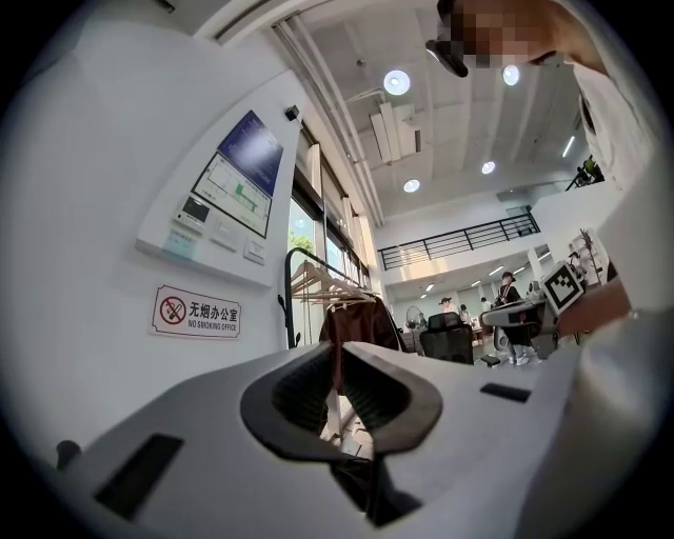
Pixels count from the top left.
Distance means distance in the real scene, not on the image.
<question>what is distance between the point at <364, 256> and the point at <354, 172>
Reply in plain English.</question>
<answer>7.7 feet or so.</answer>
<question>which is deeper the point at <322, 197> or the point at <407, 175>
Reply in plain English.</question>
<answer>It's the point at <407, 175>.</answer>
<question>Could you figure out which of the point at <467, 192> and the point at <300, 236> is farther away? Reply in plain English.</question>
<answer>The point at <467, 192> is farther.</answer>
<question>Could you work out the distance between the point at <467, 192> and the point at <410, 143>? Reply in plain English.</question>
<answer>They're about 10.5 feet apart.</answer>
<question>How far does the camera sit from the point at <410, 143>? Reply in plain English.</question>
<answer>I'd estimate 11.0 feet.</answer>
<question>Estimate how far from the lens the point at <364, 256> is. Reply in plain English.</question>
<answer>It's roughly 14.8 feet from the lens.</answer>
